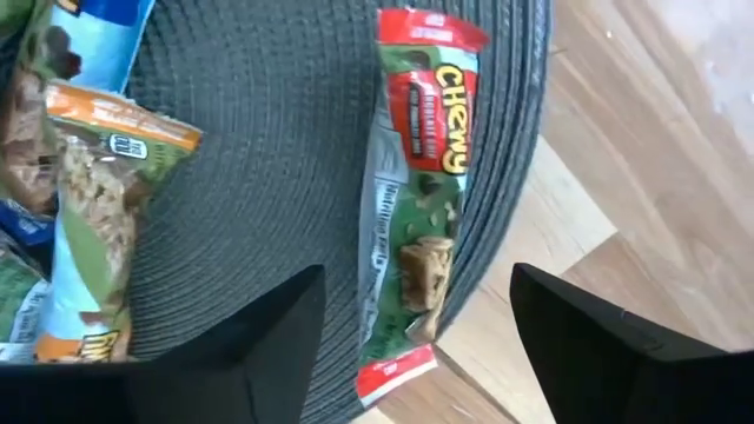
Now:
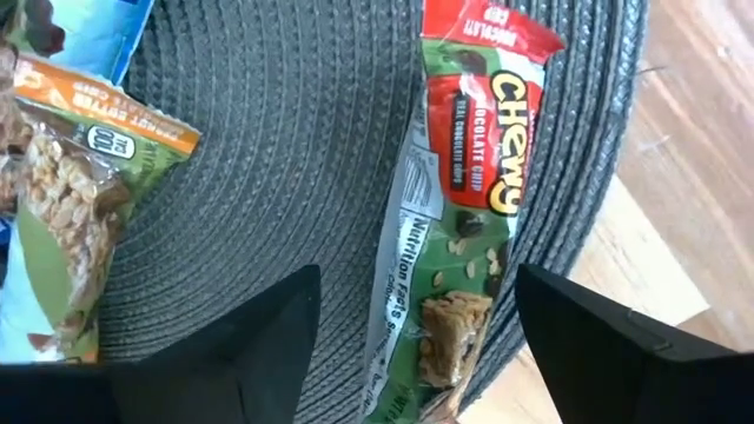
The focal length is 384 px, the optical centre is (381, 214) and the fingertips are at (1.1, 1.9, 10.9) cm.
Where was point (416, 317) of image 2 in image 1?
[395, 262]
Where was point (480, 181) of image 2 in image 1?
[433, 151]
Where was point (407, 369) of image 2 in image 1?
[392, 302]
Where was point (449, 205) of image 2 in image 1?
[412, 171]
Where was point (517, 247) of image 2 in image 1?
[471, 200]
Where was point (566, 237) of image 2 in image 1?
[507, 188]
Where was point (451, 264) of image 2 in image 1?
[419, 216]
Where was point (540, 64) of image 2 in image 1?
[473, 53]
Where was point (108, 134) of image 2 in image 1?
[125, 140]
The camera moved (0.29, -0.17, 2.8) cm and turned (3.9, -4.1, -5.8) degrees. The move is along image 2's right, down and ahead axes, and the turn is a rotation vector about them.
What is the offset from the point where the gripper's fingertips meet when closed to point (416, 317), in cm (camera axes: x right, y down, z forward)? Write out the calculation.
In image 1: (395, 262)
Lens distortion: small
Corrected for the turn = (395, 262) rotated by (-3.9, 4.1, 5.8) degrees = (417, 292)
Disparity in y = 292 - 317 = -25 px
Pixels from centre = 292 - 214 = 78 px
Depth = (focal length · move down - pixels from centre · move ahead) / disparity = (384 · (-0.17) - 78 · 2.8) / (-25) = (-65.28 - 218.4) / (-25) = -283.68 / (-25) = 11.3 cm
Right of the camera = (x - centre x) · depth / focal length = (416 - 381) · 11.3 / 384 = 1.0 cm
Down from the camera = (y - centre y) · depth / focal length = (317 - 214) · 11.3 / 384 = 3.0 cm
From the fingertips = (right, down, depth) - fingertips = (1.0, 3.0, 11.3) - (1.1, 1.9, 10.9) = (-0.1, 1.1, 0.4) cm
If I closed now, would that point be between the fingertips? maybe
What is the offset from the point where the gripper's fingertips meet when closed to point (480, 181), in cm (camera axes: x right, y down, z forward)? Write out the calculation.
In image 1: (433, 151)
Lens distortion: small
Corrected for the turn = (433, 151) rotated by (-3.9, 4.1, 5.8) degrees = (466, 184)
Disparity in x = 466 - 480 = -14 px
Pixels from centre = 466 - 381 = 85 px
Depth = (focal length · move right - pixels from centre · move ahead) / disparity = (384 · 0.29 - 85 · 2.8) / (-14) = (111.36 - 238) / (-14) = -126.64 / (-14) = 9.0 cm
Right of the camera = (x - centre x) · depth / focal length = (480 - 381) · 9.0 / 384 = 2.3 cm
Down from the camera = (y - centre y) · depth / focal length = (181 - 214) · 9.0 / 384 = -0.8 cm
From the fingertips = (right, down, depth) - fingertips = (2.3, -0.8, 9.0) - (1.1, 1.9, 10.9) = (1.2, -2.7, -1.9) cm
If I closed now, would that point be between the fingertips? no
